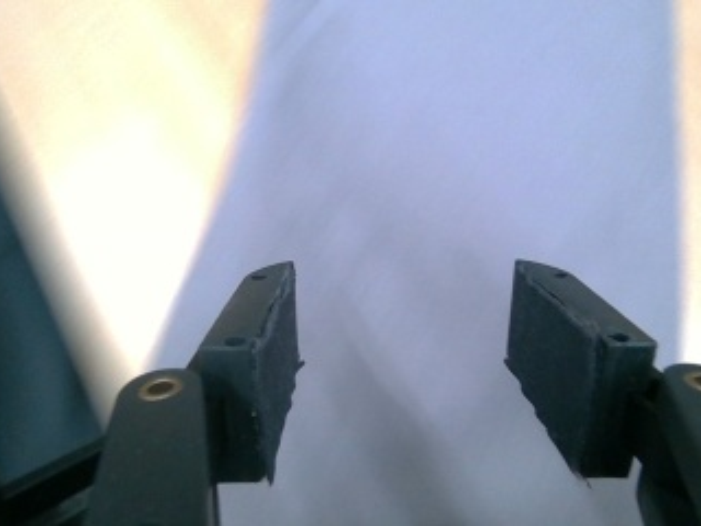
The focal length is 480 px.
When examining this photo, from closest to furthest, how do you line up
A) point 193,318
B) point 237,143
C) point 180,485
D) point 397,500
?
point 180,485
point 397,500
point 193,318
point 237,143

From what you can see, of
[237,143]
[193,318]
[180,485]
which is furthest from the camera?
[237,143]

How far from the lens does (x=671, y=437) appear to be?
2.33 inches

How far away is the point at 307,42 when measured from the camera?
208 millimetres

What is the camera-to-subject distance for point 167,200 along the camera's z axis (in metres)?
0.180

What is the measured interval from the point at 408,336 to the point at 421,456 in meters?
0.038

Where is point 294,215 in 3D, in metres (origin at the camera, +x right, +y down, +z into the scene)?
(-0.021, -0.017, 0.177)

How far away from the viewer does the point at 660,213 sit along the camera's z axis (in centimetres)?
17.6

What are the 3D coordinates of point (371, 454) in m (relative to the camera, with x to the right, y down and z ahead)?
(0.007, 0.060, 0.148)

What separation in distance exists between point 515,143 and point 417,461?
0.411 ft

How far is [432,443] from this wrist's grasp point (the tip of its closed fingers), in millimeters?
62

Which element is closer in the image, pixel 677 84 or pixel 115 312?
pixel 115 312

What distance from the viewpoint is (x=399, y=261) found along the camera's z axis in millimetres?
170

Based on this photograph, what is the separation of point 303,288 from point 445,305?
0.050 metres

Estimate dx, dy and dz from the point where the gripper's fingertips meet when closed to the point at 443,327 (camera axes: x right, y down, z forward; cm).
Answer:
(2.0, 1.4, 5.0)

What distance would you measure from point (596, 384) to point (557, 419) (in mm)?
14

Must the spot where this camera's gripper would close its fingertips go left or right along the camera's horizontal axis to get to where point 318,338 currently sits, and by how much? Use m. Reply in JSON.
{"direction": "left", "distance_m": 0.023}

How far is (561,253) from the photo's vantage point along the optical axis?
0.171 m

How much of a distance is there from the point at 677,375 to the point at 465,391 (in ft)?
0.305

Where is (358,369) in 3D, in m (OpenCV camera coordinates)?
(0.003, 0.035, 0.157)

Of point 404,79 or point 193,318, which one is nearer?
point 193,318

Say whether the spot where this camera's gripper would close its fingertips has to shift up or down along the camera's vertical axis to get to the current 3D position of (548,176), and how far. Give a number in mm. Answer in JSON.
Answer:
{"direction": "up", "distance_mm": 42}

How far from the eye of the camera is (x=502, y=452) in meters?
0.147

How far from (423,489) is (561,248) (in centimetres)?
9.7

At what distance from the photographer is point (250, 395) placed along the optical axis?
72 mm

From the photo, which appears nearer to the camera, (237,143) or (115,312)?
(115,312)

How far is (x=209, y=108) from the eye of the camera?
0.195 m
